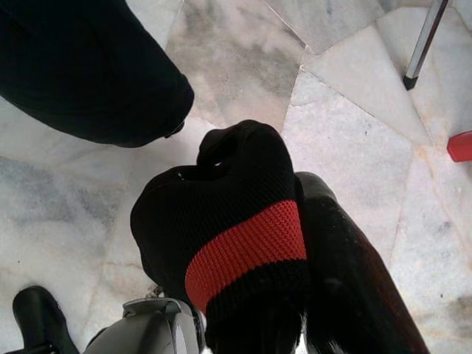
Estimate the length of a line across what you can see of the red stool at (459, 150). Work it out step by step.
True size ≈ 6.3 cm
Endpoints: (459, 134), (459, 161)
Size in pixels = 161 - 134 = 27 px
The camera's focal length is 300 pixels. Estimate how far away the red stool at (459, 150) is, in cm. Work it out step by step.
Depth = focal length * true size / size in pixels = 300 * 6.3 / 27 = 70.0 cm
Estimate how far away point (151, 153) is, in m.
0.598
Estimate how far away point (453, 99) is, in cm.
72.4
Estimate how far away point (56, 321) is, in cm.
53.4
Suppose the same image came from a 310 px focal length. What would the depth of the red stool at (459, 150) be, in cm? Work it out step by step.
Depth = focal length * true size / size in pixels = 310 * 6.3 / 27 = 72.3 cm
